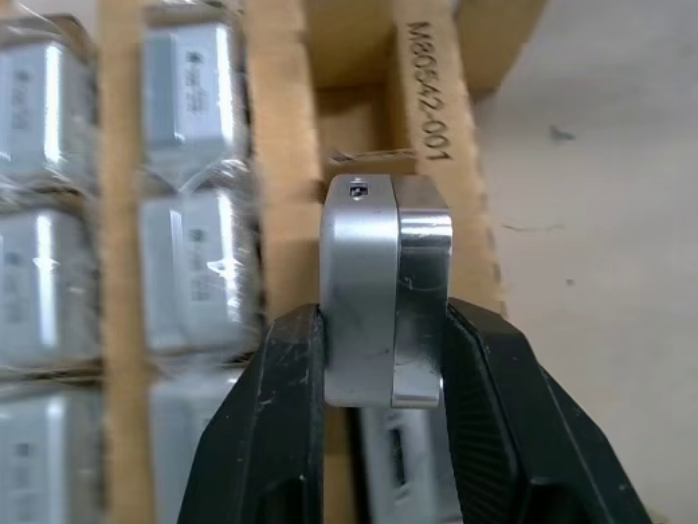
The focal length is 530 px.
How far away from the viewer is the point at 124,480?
12.4cm

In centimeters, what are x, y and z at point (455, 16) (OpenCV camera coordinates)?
(3.2, -7.3, 16.1)

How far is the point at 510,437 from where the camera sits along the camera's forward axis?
63 millimetres

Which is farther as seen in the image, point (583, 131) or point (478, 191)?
point (583, 131)

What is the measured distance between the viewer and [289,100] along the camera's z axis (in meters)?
0.147

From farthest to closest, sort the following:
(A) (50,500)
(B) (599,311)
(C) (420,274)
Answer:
(B) (599,311), (A) (50,500), (C) (420,274)

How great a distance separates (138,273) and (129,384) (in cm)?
2.8

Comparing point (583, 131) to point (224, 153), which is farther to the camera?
point (583, 131)

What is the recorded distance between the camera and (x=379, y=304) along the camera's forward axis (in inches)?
3.62

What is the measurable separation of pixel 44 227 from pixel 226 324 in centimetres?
5.6

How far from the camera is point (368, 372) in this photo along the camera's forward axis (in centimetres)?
9.7

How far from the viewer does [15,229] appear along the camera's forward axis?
132 millimetres

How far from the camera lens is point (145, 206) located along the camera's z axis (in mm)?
127

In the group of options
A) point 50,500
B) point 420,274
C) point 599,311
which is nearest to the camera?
point 420,274

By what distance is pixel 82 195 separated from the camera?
0.141 meters

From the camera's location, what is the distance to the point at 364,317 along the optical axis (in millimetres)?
93

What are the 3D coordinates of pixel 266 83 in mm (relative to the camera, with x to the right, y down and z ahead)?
(-23, -49, 148)

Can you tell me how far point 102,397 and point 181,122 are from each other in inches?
2.87

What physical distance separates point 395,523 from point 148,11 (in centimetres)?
14.7

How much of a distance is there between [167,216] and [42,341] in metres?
0.044

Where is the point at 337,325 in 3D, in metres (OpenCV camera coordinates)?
(-0.002, 0.011, 0.094)

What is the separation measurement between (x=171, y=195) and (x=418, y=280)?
0.227 ft

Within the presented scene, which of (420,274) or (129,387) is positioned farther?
(129,387)
